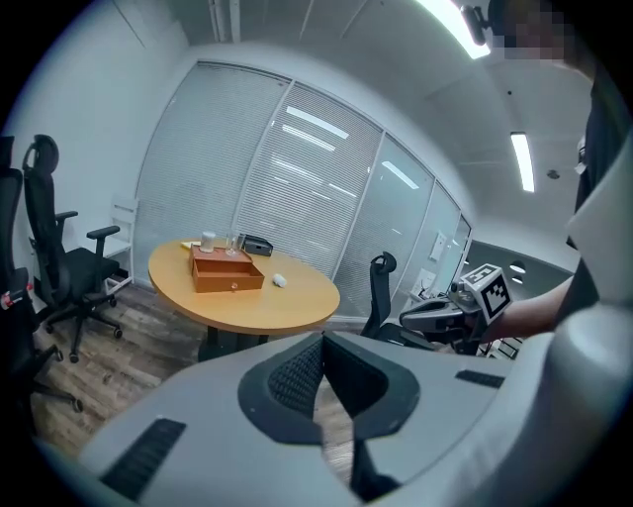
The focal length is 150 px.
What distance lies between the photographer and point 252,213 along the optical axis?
1221 mm

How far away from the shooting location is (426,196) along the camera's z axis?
1777 mm

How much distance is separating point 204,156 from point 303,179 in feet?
2.968

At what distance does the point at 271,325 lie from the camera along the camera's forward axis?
15.17 inches

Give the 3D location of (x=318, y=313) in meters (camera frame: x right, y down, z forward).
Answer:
(0.002, 0.219, 0.535)

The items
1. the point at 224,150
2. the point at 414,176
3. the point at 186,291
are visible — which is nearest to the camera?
the point at 186,291

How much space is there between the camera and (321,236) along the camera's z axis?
146.8 centimetres

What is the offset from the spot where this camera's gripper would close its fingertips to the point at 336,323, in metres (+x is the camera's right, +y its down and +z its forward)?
(0.228, 0.825, 1.695)

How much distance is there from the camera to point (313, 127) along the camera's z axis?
114.6cm

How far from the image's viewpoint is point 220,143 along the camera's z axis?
3.156 ft

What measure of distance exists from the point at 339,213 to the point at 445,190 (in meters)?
1.991

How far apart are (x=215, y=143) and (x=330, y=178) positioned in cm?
109.9

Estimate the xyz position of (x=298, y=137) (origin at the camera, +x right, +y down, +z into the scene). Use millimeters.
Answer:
(-182, -1067, 1142)

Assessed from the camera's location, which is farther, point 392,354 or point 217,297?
point 217,297

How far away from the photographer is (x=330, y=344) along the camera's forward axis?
0.088 metres

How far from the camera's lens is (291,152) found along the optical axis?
116.6 cm

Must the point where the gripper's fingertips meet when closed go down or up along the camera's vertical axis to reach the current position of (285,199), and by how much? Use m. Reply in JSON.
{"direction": "up", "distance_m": 0.548}

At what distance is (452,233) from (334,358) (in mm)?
3304

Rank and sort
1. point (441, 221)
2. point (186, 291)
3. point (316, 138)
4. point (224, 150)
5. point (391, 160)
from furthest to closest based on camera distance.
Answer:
point (441, 221), point (391, 160), point (316, 138), point (224, 150), point (186, 291)

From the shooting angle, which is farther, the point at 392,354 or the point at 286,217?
the point at 286,217

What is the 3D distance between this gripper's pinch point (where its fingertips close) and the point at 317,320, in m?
0.417

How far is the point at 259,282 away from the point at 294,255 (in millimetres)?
895

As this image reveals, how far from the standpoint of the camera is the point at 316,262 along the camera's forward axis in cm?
152.1

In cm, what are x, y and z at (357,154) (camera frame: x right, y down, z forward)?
(40.3, -102.8, 134.3)

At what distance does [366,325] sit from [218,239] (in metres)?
1.359

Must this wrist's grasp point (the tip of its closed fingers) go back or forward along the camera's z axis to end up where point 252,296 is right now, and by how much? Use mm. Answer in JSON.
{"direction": "forward", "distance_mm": 377}
